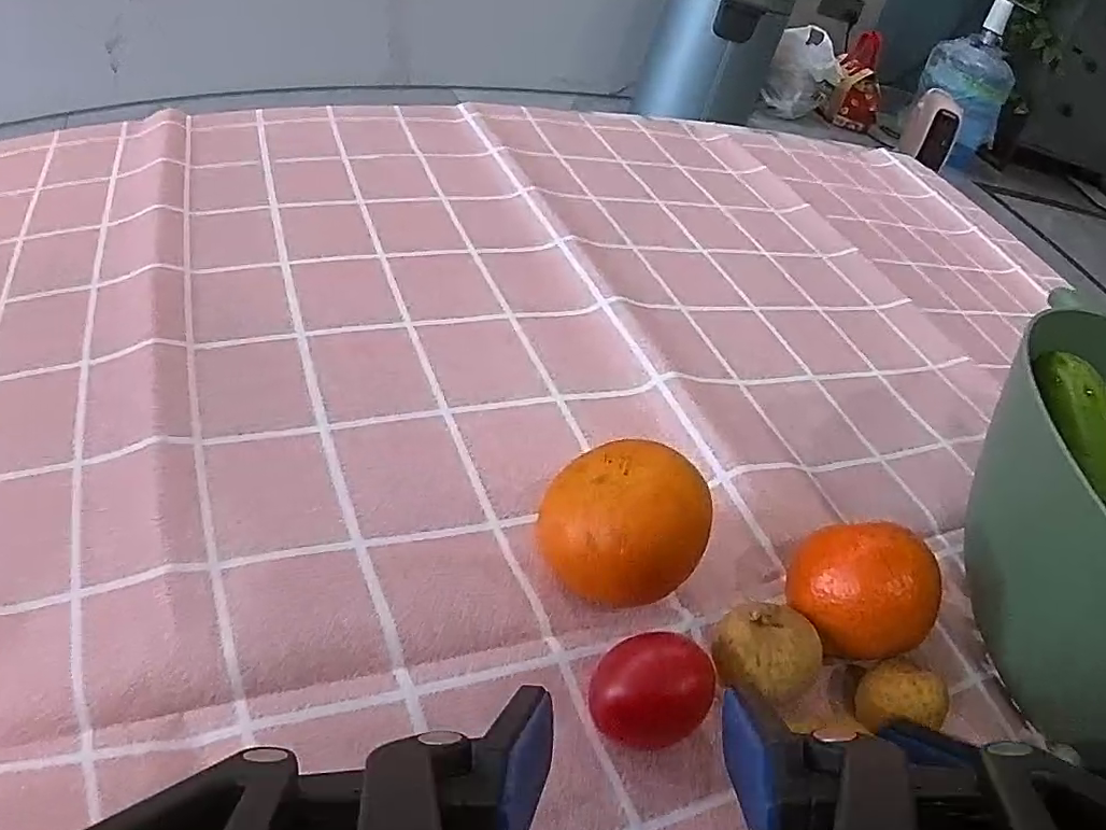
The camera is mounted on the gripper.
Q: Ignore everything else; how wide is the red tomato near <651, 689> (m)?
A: 0.031 m
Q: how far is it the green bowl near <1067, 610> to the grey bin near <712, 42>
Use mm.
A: 1465 mm
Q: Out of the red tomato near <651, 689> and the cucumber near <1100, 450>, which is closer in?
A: the red tomato
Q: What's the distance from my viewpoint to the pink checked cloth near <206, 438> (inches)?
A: 8.2 in
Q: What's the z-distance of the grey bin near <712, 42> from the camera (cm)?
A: 132.9 cm
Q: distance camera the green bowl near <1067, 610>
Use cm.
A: 18.5 cm
